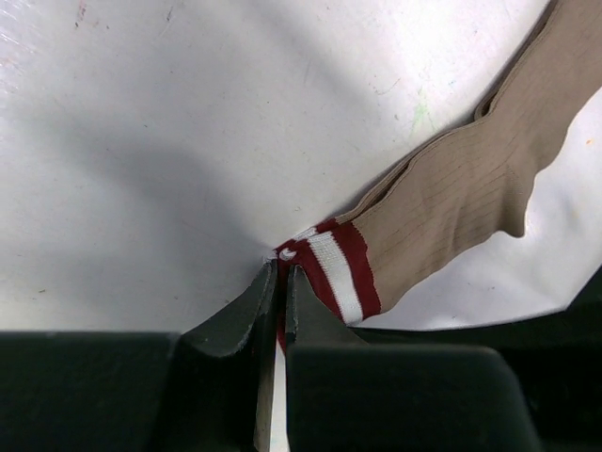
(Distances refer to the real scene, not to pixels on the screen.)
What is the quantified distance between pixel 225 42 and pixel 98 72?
0.115ft

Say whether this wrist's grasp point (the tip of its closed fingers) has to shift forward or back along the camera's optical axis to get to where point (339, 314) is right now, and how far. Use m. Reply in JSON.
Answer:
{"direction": "forward", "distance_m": 0.034}

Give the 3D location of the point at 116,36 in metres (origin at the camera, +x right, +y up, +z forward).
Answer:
(-0.046, 0.048, 0.092)

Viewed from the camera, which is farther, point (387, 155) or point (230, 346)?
point (387, 155)

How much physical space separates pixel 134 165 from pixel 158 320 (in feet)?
0.205

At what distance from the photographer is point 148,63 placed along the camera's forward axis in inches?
3.86

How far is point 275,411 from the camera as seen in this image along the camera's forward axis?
0.106 m

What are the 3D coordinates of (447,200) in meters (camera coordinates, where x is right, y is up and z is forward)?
(0.075, 0.014, 0.187)

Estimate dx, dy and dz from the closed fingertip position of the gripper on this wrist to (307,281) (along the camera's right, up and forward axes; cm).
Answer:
(0.8, 0.0, -2.8)

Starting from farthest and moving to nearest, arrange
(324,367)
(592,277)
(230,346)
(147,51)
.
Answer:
(592,277)
(147,51)
(230,346)
(324,367)

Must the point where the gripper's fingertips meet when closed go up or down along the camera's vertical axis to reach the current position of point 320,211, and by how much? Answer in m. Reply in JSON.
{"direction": "up", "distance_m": 0.025}

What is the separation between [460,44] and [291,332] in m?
0.137

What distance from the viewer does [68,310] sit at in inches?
4.73

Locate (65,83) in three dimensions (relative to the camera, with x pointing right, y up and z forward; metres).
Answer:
(-0.059, 0.036, 0.091)

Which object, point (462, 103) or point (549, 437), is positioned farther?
point (462, 103)

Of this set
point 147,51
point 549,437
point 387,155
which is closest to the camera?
point 147,51

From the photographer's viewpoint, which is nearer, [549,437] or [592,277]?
[549,437]

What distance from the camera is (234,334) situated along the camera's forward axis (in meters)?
0.078

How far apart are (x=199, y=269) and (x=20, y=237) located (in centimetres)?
5.6

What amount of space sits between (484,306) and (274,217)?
0.226 metres

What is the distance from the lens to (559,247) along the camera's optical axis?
311 millimetres

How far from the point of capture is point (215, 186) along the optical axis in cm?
12.6

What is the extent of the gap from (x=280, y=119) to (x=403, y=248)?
3.80 inches

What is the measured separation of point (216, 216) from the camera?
131 mm

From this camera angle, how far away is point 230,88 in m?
0.112

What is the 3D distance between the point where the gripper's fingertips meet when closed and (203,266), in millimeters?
32

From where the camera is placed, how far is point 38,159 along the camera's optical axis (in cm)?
9.6
